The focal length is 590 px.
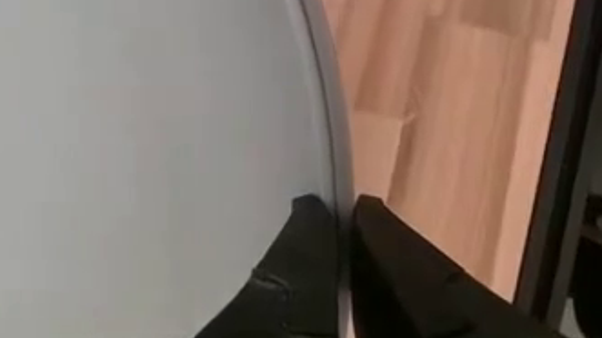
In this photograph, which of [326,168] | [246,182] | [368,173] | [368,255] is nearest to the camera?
[368,255]

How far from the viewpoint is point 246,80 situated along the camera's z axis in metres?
0.120

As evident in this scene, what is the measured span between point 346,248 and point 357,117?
0.110 metres

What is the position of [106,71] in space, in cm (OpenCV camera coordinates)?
(-4.5, -2.2, 13.3)

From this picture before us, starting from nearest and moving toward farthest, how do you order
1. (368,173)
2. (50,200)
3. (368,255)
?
1. (368,255)
2. (50,200)
3. (368,173)

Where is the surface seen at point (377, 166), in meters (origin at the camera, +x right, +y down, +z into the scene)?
(0.026, -0.001, 0.200)

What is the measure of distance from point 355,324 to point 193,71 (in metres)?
0.063

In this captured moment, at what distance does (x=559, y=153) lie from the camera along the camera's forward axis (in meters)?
0.210

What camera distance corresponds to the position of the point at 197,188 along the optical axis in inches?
5.22

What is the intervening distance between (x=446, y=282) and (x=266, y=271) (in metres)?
0.022

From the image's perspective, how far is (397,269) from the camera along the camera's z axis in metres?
0.078

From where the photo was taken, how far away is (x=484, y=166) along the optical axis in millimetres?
206

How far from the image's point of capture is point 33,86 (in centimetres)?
14.0

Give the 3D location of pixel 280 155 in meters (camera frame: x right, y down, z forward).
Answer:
(-0.004, -0.003, 0.121)

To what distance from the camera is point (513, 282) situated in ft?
0.696

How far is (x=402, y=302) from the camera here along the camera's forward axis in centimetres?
7.0

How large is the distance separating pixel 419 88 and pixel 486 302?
138 mm

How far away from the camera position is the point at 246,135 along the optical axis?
12.4 cm

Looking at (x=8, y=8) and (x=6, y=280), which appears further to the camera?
(x=6, y=280)

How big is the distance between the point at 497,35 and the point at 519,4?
0.013m

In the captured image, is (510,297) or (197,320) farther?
(510,297)

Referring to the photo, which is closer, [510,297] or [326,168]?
[326,168]

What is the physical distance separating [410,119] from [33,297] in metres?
0.126
